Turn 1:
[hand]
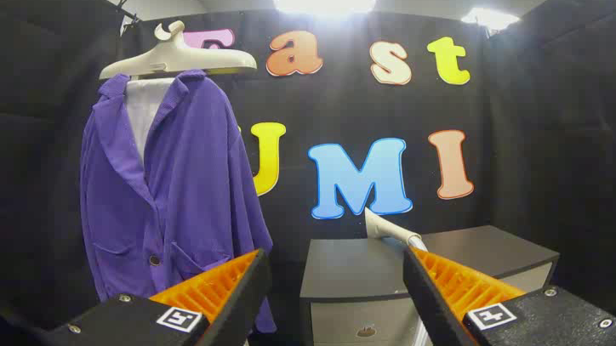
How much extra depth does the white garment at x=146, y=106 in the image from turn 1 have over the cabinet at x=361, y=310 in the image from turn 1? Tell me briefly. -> The gap is 7.4 centimetres.
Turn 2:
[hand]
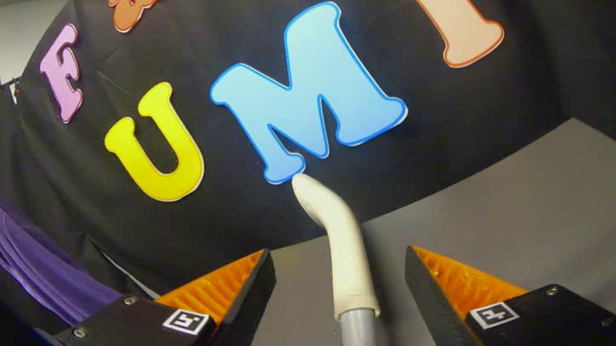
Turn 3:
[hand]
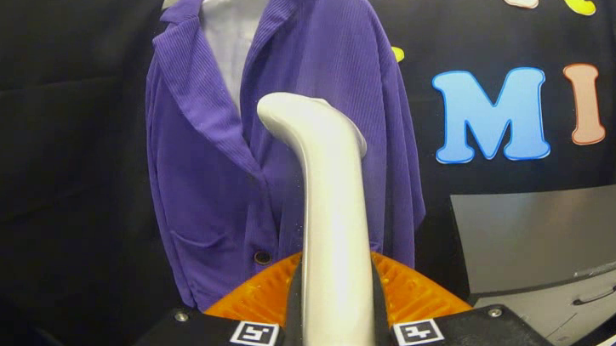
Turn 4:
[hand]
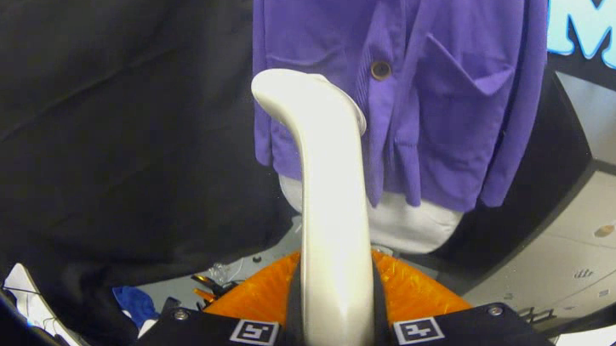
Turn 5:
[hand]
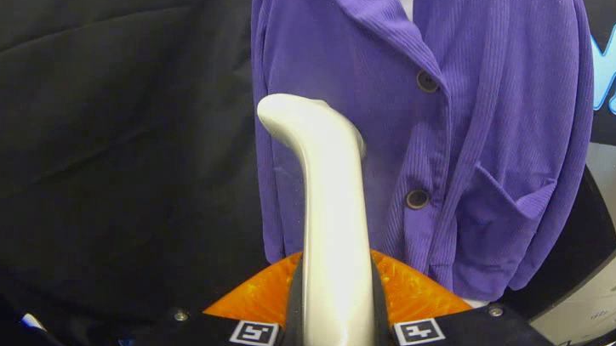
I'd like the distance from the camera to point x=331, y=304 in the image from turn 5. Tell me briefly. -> It's about 9.6 centimetres away.
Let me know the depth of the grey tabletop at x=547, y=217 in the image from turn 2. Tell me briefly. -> The camera is 16.6 centimetres from the grey tabletop at x=547, y=217 in the image from turn 2.
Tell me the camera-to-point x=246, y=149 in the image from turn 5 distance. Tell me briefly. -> Approximately 91.0 centimetres.
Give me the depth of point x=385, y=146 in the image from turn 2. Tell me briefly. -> The camera is 54.9 centimetres from point x=385, y=146 in the image from turn 2.
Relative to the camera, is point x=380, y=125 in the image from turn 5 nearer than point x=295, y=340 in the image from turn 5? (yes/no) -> No
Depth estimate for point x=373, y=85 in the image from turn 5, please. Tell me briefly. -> Roughly 22.1 centimetres from the viewpoint.
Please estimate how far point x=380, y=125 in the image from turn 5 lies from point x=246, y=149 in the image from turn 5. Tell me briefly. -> The distance is about 72.5 centimetres.
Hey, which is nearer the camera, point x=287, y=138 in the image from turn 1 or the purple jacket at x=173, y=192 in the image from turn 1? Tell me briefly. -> The purple jacket at x=173, y=192 in the image from turn 1, by the look of it.
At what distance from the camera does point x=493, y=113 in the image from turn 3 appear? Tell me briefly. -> 66.2 centimetres from the camera.
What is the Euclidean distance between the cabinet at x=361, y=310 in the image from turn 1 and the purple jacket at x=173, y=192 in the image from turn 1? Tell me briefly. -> I'd say 37.7 centimetres.
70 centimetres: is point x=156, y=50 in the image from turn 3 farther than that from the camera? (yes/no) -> No
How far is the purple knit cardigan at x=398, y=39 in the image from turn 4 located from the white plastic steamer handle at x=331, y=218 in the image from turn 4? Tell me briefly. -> The distance is about 22.4 centimetres.
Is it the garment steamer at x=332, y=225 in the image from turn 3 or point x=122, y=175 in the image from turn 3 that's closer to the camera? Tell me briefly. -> The garment steamer at x=332, y=225 in the image from turn 3, it seems.
